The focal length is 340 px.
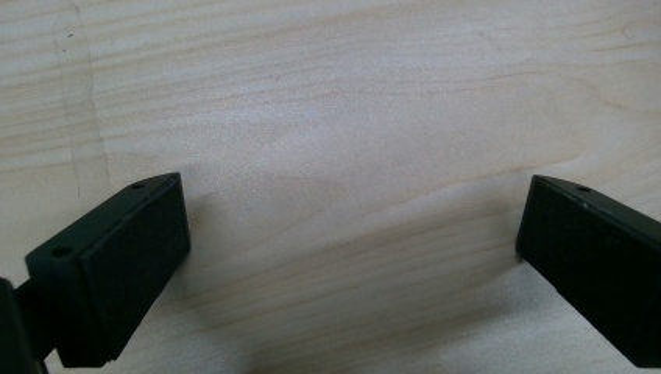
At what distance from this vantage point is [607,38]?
0.106 m

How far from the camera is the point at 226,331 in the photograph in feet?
0.310

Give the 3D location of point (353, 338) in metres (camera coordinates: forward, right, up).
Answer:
(0.094, 0.006, -0.042)

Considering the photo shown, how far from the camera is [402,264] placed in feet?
0.319

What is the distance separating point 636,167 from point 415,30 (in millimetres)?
79

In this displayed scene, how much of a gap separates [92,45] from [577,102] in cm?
15.2

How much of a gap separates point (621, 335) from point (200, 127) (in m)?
0.112

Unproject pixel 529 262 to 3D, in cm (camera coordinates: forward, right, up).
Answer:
(9.2, 5.4, -2.0)

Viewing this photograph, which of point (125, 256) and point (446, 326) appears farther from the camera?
point (446, 326)

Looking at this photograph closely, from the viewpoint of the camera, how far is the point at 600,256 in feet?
0.215

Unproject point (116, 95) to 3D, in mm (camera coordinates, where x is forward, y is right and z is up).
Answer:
(103, -66, 28)

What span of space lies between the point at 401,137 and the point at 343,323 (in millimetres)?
56

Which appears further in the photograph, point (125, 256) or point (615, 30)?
point (615, 30)

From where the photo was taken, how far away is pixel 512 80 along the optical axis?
10.4 cm

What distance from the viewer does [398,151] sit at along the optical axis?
101mm

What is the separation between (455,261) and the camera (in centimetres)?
9.7

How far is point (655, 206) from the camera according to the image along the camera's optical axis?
0.099 metres

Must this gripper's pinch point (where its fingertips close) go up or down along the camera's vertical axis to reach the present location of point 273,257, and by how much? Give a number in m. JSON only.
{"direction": "down", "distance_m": 0.018}

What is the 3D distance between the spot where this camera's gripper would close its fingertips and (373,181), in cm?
1.2

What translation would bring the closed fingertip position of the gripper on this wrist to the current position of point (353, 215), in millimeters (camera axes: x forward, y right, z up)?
(-13, -3, -6)

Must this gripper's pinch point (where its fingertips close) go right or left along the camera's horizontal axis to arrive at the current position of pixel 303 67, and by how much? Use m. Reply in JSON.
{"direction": "left", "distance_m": 0.018}

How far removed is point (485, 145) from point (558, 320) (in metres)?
0.054

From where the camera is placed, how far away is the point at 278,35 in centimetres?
10.6
